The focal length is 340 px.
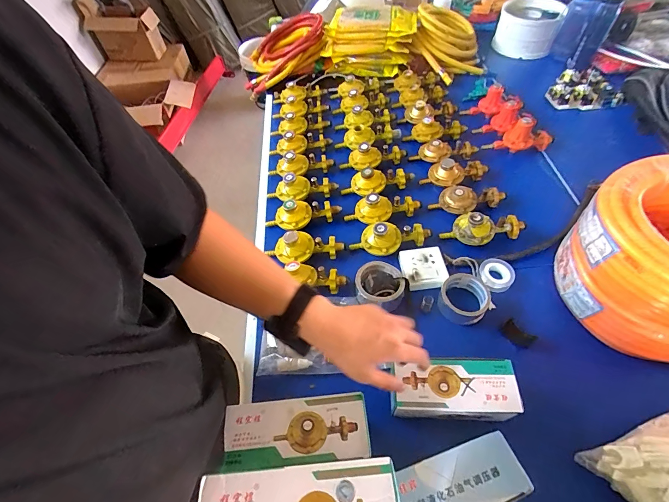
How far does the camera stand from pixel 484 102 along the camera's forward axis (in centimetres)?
100.1

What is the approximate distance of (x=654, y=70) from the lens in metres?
1.119

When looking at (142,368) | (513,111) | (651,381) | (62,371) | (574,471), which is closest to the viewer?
(62,371)

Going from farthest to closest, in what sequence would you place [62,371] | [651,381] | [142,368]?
1. [651,381]
2. [142,368]
3. [62,371]

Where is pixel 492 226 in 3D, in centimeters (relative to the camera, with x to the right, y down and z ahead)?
(34.2, -5.2, 72.3)

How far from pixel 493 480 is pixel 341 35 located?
123.0 cm

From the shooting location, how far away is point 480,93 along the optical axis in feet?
3.634

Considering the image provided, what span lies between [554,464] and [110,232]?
25.30 inches

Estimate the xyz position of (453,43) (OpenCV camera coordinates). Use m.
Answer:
(0.417, -0.726, 1.180)

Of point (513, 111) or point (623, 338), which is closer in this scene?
point (623, 338)

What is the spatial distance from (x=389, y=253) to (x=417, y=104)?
1.750ft

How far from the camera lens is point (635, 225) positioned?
50.5 cm

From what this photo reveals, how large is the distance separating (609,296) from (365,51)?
103.8 centimetres

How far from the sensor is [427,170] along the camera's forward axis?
865 millimetres

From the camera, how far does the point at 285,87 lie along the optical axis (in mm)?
1095

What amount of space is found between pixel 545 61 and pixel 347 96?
34.31 inches

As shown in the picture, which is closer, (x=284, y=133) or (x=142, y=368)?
(x=142, y=368)

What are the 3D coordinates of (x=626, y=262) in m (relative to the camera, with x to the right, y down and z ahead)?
(0.433, 0.017, 0.496)

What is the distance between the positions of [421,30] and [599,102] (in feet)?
2.072

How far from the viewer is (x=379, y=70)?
114.8cm

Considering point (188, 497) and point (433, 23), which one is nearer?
point (188, 497)

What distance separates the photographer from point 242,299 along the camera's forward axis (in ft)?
1.311

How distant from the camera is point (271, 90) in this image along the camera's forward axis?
114.1 cm
